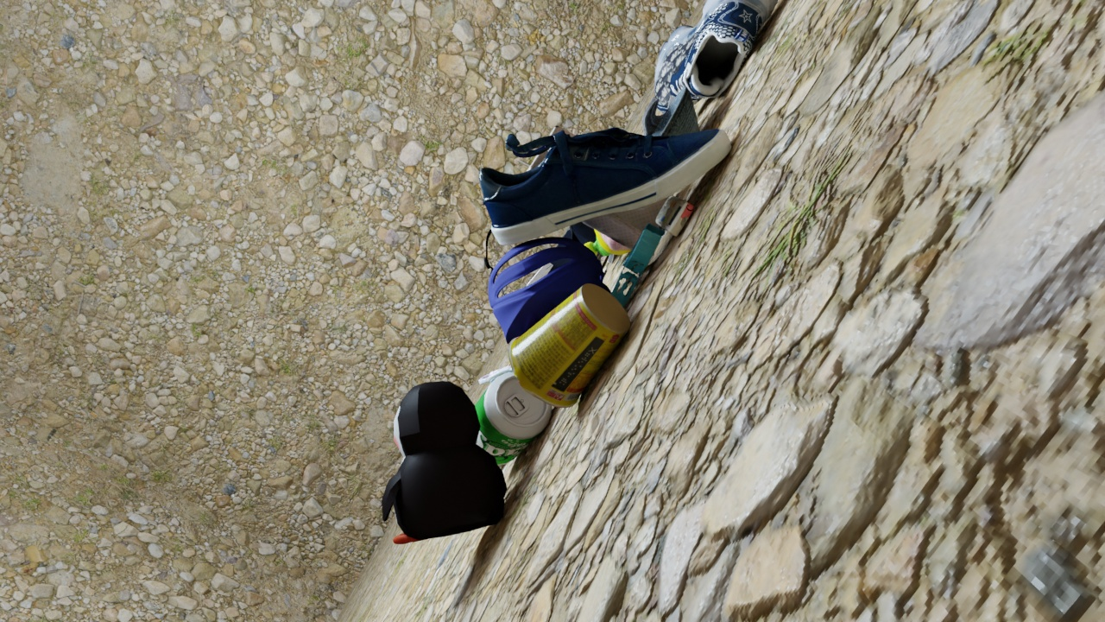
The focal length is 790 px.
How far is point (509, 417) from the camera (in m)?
0.987
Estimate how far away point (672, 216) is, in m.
0.894
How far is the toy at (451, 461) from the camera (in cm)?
94.2
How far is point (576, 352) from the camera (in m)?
0.804
